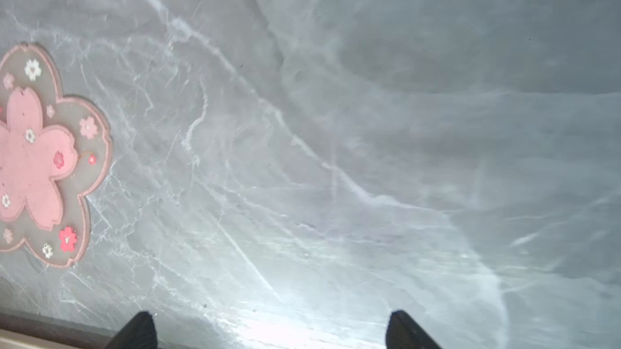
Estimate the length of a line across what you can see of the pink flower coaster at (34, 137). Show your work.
Real size ≈ 15.0 cm
Edges: (2, 251), (54, 67)
Size in the image = √((54 - 2)² + (251 - 67)²) = 191 px
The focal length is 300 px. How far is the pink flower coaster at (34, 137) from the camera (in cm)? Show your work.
Distance from the camera = focal length × real size / size in the image = 300 × 15.0 / 191 = 23.6 cm
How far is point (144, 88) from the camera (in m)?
0.197
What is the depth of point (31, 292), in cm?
24.0
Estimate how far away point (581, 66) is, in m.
0.132
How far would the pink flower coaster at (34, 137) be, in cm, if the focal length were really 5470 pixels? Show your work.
Distance from the camera = focal length × real size / size in the image = 5470 × 15.0 / 191 = 429.6 cm
